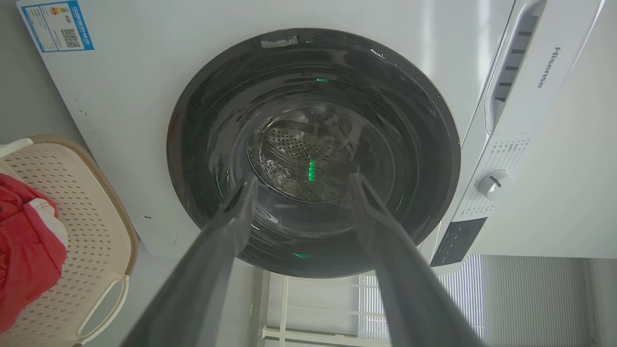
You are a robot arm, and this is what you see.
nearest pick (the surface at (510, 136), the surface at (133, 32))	The surface at (133, 32).
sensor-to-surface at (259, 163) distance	19.5 in.
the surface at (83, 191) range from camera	15.5 in.
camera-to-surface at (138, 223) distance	23.3 in.
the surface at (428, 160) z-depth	15.3 in.
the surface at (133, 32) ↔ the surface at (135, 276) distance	24.5 in.
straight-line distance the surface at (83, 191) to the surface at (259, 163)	12.1 in.
